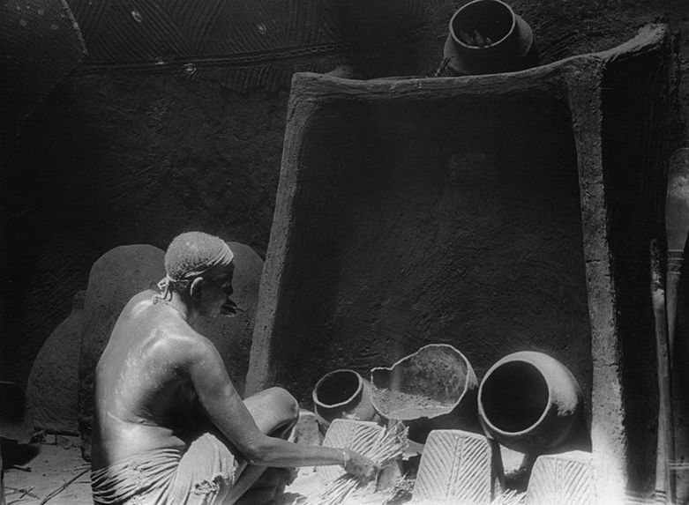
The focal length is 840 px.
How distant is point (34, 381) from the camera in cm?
392

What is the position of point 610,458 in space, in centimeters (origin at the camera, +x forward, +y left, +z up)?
(264, -84, -65)

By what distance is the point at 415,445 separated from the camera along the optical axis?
10.7ft

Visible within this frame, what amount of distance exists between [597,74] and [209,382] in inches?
64.0

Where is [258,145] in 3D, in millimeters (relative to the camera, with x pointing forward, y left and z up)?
(4125, 423, 527)

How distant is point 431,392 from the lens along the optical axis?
3344 millimetres

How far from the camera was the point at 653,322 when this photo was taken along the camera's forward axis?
2.89m

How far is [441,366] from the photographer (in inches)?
132

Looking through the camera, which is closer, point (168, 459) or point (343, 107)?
point (168, 459)

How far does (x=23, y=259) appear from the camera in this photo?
411 cm

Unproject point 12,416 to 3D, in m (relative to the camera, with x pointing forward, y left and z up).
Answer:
(3.56, 1.41, -0.70)

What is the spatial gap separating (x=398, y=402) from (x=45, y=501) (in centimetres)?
139

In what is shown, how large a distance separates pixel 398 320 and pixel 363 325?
6.0 inches

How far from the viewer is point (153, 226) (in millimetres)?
3990

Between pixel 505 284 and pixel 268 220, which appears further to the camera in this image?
pixel 268 220

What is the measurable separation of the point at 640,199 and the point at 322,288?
1.31 metres

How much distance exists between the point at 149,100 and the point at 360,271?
1.47 metres

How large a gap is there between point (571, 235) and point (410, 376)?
0.85 meters

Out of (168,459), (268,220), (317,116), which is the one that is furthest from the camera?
(268,220)

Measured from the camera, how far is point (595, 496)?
261cm

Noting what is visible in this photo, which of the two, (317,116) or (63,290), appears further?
(63,290)

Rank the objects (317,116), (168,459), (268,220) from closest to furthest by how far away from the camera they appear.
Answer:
(168,459), (317,116), (268,220)

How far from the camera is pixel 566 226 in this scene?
3271mm
